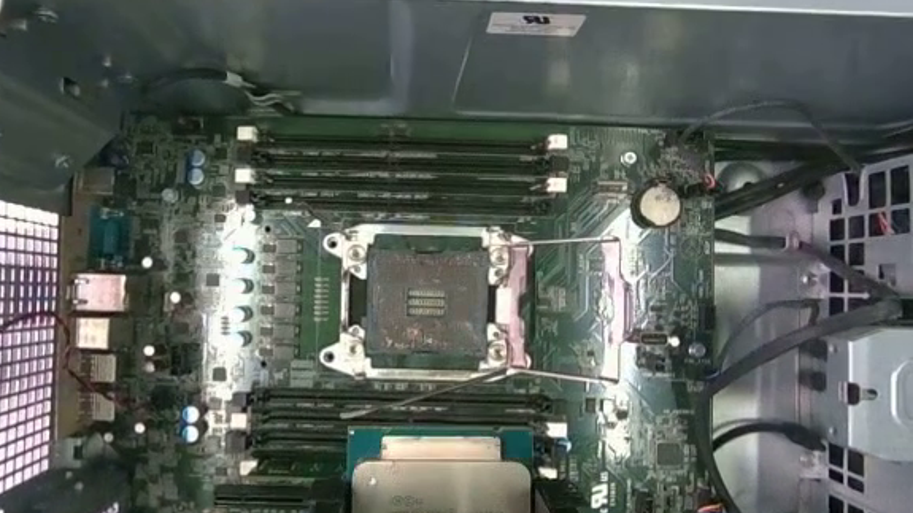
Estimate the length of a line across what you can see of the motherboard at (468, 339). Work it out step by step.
True span ≈ 30.2 cm
Edges: (77, 333), (710, 343)
Apparent span = √((710 − 77)² + (343 − 333)²) = 633 px
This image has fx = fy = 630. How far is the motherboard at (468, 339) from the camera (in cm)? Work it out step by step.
Distance = focal length × true span ÷ apparent span = 630 × 30.2 ÷ 633 = 30.1 cm
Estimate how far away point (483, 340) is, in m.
0.307
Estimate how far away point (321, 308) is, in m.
0.311
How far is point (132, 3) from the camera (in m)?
0.178
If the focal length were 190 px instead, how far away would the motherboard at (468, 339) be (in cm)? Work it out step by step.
Distance = focal length × true span ÷ apparent span = 190 × 30.2 ÷ 633 = 9.1 cm
